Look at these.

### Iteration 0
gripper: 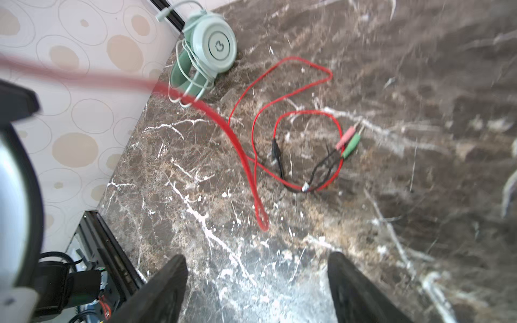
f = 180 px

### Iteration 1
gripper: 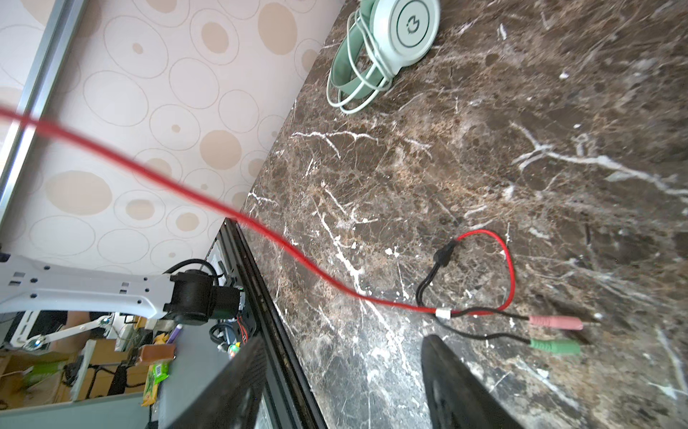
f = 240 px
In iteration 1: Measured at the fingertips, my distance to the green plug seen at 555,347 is 0.201 metres.
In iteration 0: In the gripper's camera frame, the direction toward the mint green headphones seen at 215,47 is up.
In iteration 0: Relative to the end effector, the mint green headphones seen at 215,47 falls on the left.
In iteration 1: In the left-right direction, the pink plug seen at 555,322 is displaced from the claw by 0.173 metres to the right.
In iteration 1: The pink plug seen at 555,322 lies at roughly 0.195 metres from the camera.
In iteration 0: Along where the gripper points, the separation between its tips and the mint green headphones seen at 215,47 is 0.389 metres.
